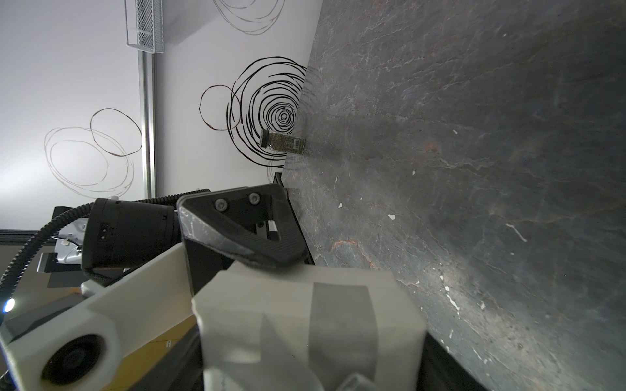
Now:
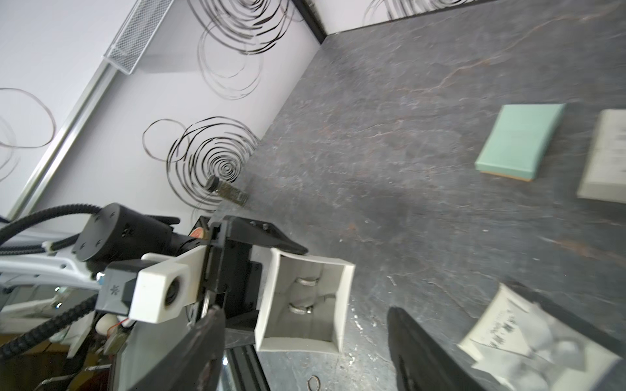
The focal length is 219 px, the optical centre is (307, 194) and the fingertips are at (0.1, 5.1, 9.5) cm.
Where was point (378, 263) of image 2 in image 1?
[484, 202]
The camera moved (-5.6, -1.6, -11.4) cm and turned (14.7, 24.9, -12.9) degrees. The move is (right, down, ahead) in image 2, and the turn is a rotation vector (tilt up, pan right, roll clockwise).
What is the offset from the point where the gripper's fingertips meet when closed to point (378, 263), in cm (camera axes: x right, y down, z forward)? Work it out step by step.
In image 1: (484, 202)
Lens distortion: small
Without the rotation = (484, 202) rotated by (-14.7, -24.9, 12.9) degrees = (357, 277)
Shift in x = 357 − 378 = -21 px
Pixels from centre = 357 − 307 = 50 px
Depth = (focal length × move right − pixels from centre × move ahead) ÷ shift = (219 × (-5.6) − 50 × (-11.4)) ÷ (-21) = (-1226.4 − (-570)) ÷ (-21) = -656.4 ÷ (-21) = 31.3 cm
Right of the camera ≈ 10.2 cm
Down from the camera ≈ 9.2 cm
Offset = (right, down, depth) − fingertips = (10.2, 9.2, 31.3) − (0.1, 5.1, 9.5) = (10.1, 4.1, 21.8) cm
Would the fingertips close on that exact spot? no
